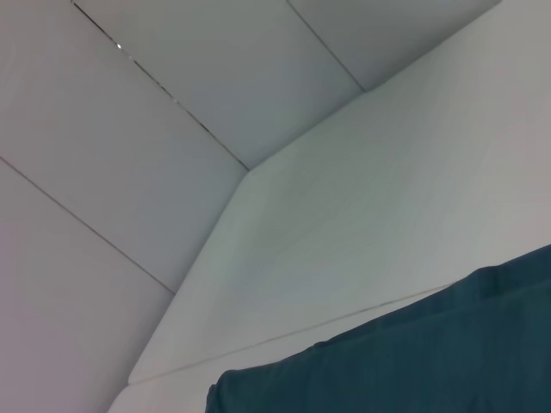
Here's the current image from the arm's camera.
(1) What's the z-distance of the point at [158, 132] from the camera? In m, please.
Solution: Around 1.162 m.
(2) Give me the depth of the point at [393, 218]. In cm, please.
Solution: Around 61.2 cm.
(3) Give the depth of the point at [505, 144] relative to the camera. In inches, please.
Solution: Around 21.6 in.
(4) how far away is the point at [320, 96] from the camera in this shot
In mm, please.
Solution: Around 1080 mm.
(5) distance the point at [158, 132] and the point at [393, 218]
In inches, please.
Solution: Around 27.8 in.
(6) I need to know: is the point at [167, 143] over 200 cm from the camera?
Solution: No.
